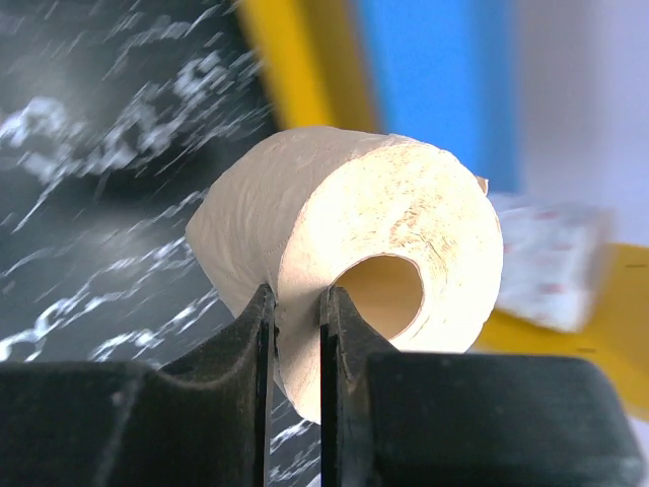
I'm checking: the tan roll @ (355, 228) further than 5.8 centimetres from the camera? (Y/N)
Y.
